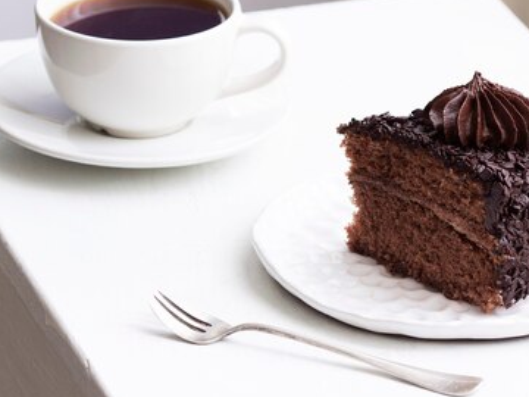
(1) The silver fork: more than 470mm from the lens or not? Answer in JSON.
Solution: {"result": true}
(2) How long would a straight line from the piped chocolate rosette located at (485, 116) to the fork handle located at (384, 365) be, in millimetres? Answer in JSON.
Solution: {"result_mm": 121}
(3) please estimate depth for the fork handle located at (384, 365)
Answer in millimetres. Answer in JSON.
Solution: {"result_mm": 932}
